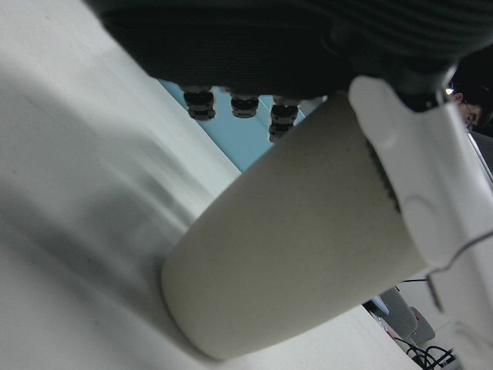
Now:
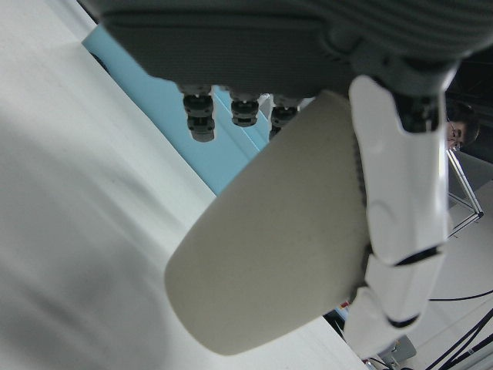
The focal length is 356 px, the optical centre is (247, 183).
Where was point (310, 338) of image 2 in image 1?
[348, 316]
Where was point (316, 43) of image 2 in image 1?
on the gripper
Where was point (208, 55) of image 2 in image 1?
on the gripper
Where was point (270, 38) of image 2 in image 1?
on the gripper
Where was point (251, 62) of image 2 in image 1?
on the gripper
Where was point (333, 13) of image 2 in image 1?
on the gripper
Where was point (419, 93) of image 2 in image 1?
on the gripper
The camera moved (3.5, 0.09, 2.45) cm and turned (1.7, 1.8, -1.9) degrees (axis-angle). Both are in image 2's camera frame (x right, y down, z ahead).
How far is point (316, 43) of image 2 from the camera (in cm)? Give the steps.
In image 1: it moves with the camera, so can't triangulate
Depth by eye: about 8.1 cm
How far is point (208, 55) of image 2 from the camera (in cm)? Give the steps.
In image 1: it moves with the camera, so can't triangulate
Depth by eye: about 8.6 cm
